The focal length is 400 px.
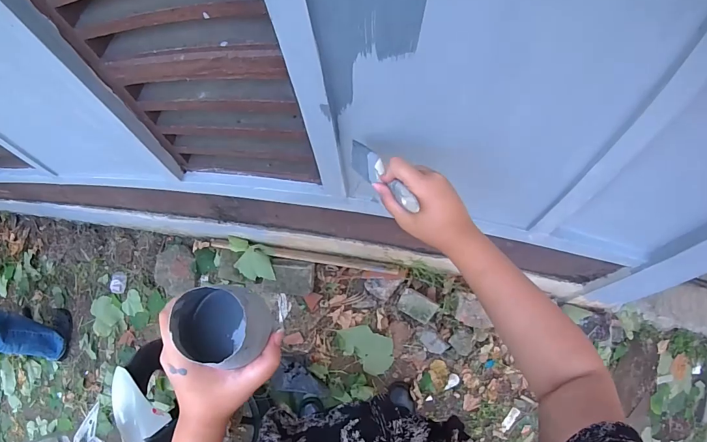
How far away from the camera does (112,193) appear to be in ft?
4.041

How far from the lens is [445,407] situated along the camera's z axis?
1.304 m

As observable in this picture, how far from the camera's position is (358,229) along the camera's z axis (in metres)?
1.172

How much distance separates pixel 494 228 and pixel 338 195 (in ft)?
1.175

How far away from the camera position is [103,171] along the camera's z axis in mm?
963

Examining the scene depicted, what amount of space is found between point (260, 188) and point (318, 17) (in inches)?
22.08

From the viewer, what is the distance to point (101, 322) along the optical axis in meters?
1.462

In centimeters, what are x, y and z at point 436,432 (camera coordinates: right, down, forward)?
(10.1, 23.4, 40.1)

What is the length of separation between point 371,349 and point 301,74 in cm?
107.9

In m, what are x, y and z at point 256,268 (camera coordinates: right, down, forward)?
(-0.333, 0.160, 1.343)

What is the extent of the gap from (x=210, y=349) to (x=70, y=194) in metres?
1.433

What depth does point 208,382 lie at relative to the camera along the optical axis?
1.059 feet

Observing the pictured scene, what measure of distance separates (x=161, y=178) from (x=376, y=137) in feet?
1.992

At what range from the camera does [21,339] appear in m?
1.182

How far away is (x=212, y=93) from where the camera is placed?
0.669m

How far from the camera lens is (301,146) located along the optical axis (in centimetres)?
79.9

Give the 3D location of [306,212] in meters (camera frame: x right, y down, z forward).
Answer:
(-0.130, -0.024, 1.118)
